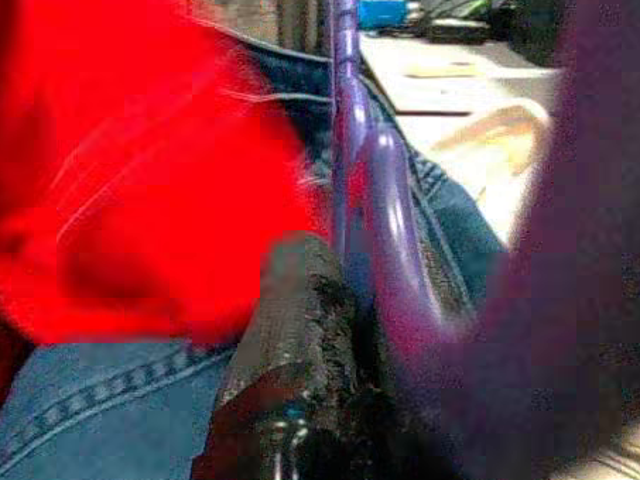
Tell me the distance from the viewpoint to point 462,342. Use a full sentence.
=> The camera sees point 462,342 at a depth of 6.3 centimeters.
Tell me the distance from the viewpoint to point 563,250. Use a full sentence.
=> The camera sees point 563,250 at a depth of 4.9 centimeters.
Tell me the distance from the viewpoint to point 95,396. Use a full sentence.
=> The camera sees point 95,396 at a depth of 21.1 centimeters.
Tell me the distance from the viewpoint to point 51,441. Use a full sentence.
=> The camera sees point 51,441 at a depth of 20.0 centimeters.
Tell me the distance from the viewpoint to point 329,336. Use a full sentence.
=> The camera sees point 329,336 at a depth of 6.6 centimeters.
